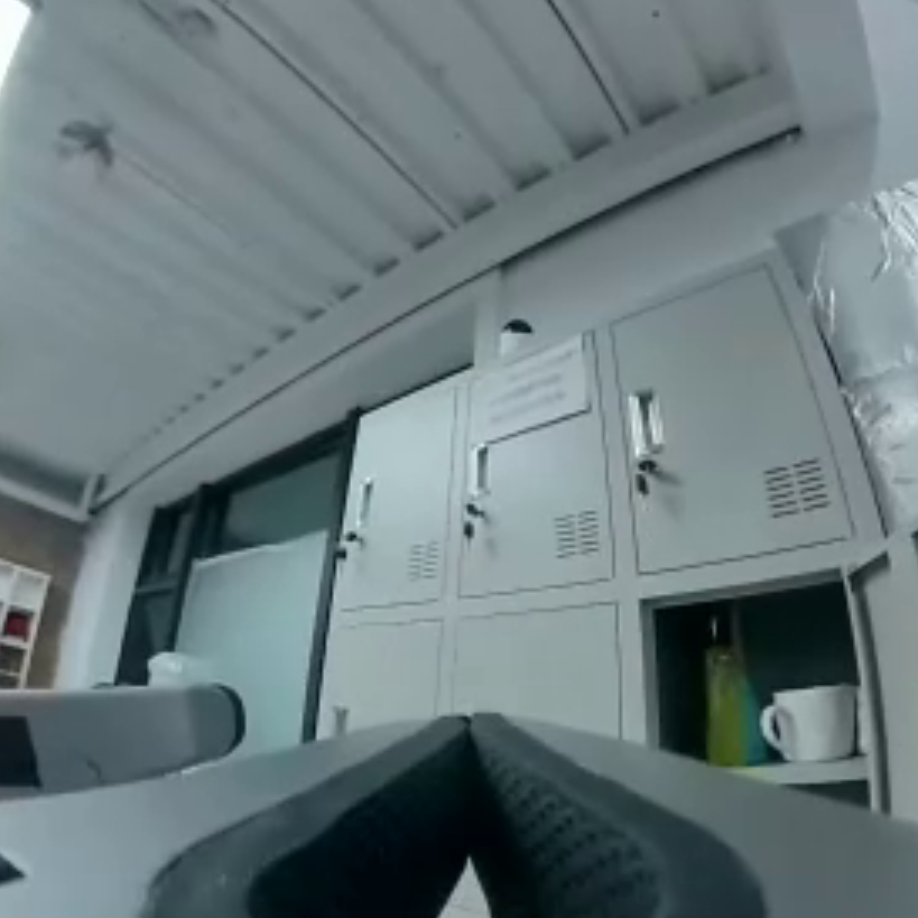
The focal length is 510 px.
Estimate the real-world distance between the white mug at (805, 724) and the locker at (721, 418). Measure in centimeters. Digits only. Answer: 40.1
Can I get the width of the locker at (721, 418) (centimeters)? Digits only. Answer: 25.8
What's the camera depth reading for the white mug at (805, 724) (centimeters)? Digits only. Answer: 50.2
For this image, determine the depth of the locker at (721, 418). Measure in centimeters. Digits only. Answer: 63.8
